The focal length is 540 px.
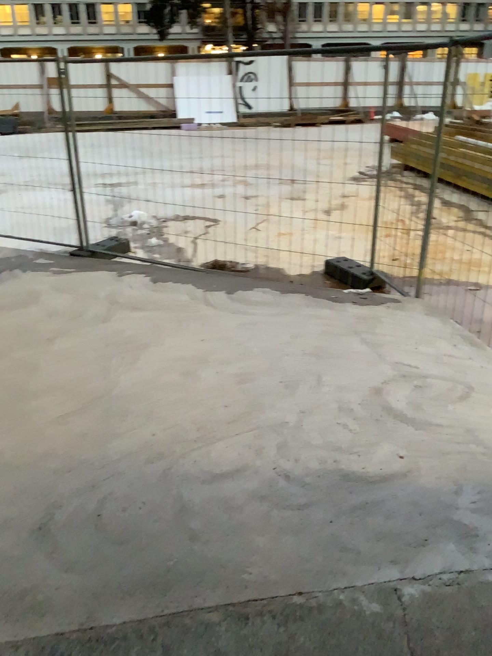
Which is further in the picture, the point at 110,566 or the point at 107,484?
the point at 107,484

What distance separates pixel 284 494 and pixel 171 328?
186 cm

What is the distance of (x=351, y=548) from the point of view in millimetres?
1745

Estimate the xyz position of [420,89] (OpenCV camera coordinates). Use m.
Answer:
(1.13, -1.49, 3.51)

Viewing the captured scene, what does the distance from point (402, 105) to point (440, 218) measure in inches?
31.4

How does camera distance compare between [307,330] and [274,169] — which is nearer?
[307,330]

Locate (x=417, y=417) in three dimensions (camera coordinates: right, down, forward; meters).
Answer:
(0.79, 0.44, 2.48)

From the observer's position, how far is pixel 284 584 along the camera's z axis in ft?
5.32

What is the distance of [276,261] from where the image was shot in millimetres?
4625

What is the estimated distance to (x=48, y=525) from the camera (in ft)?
6.20

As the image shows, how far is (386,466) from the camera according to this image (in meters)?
2.15

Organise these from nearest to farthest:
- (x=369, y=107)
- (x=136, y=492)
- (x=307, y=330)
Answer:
1. (x=136, y=492)
2. (x=307, y=330)
3. (x=369, y=107)

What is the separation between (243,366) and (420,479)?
1246mm

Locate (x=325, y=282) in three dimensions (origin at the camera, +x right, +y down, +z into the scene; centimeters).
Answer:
(65, -31, 439)

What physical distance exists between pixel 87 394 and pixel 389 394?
60.7 inches

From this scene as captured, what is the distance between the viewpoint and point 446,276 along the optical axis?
3.68 m

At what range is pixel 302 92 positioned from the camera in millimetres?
3969

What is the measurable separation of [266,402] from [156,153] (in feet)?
9.67

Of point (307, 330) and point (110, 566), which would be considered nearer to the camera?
point (110, 566)

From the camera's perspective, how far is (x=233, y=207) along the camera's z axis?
460 centimetres

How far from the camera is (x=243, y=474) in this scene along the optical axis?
7.02 ft

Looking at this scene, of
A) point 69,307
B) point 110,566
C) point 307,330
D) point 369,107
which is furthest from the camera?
point 69,307

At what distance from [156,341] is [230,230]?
159 centimetres
